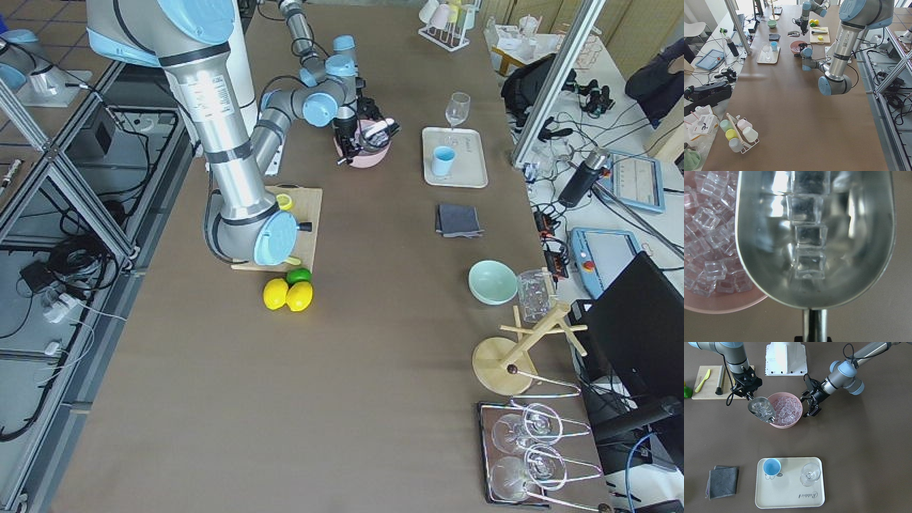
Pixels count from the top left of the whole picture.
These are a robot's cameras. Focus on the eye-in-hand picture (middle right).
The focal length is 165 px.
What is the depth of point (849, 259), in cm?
11.8
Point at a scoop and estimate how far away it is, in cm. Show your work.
Pixel: (855, 260)
Endpoints: (738, 256), (891, 256)
Apparent size = 891 − 738 = 153 px
True size ≈ 10.1 cm
Depth = focal length × true size / apparent size = 165 × 10.1 / 153 = 10.9 cm
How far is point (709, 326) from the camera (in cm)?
27.4
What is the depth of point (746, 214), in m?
0.114
